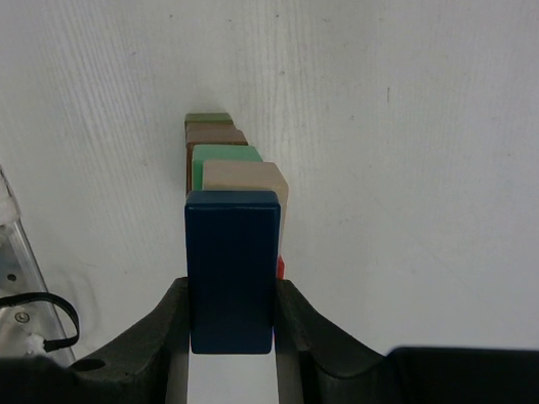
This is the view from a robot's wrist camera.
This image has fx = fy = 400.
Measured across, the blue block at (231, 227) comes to 2.8 centimetres.
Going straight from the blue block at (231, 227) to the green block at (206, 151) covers 6.2 centimetres.
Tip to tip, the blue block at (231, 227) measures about 5.7 centimetres.
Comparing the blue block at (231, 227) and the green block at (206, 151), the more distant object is the green block.
